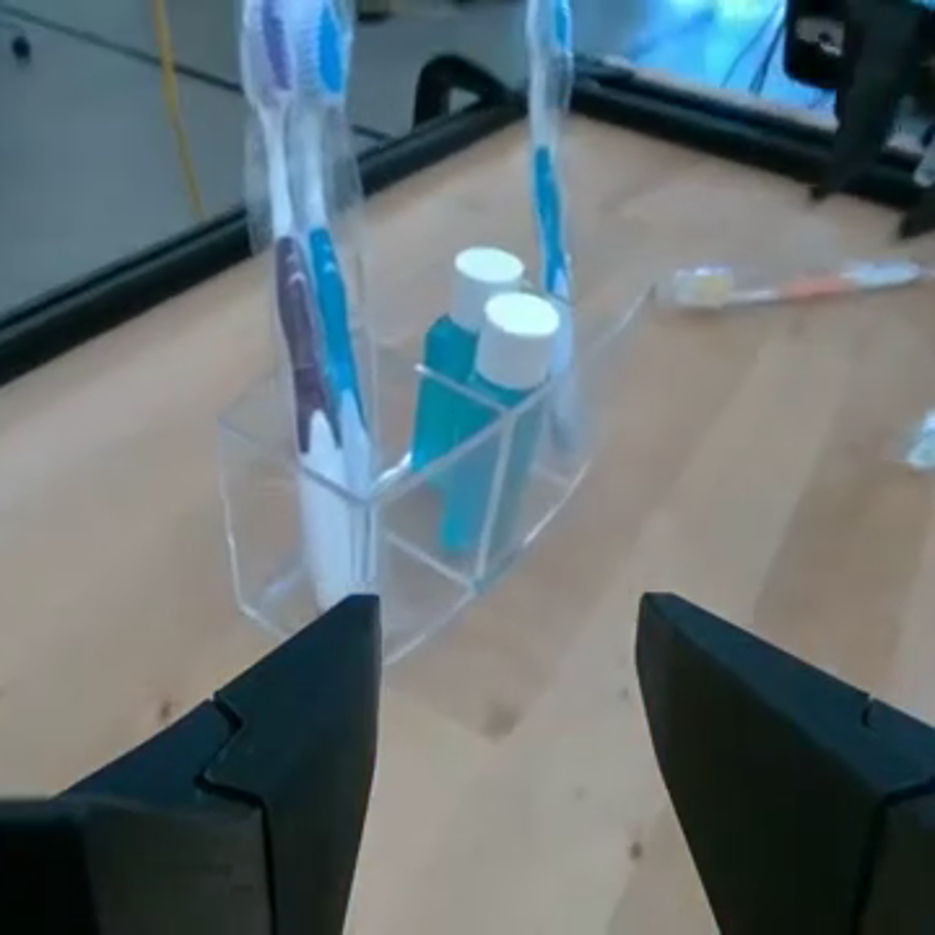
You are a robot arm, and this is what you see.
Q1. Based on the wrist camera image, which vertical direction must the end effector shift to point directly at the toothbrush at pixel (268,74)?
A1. up

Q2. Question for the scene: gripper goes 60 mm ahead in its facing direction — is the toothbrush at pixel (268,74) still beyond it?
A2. yes

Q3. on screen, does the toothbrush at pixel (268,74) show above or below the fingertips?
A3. above

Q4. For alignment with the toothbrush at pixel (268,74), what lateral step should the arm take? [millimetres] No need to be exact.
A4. left 52 mm

